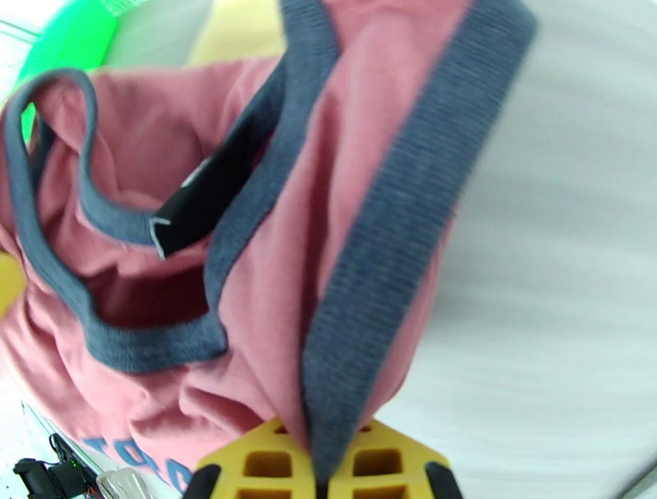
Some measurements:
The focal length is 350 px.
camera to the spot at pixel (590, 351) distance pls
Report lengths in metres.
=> approx. 0.169 m
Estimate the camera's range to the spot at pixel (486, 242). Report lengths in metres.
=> approx. 0.201 m
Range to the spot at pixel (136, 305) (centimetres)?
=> approx. 12.4 cm
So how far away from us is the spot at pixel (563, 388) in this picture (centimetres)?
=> approx. 17.4 cm
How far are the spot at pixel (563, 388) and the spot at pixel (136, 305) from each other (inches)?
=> approx. 9.9 in
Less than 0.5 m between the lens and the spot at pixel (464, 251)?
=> yes
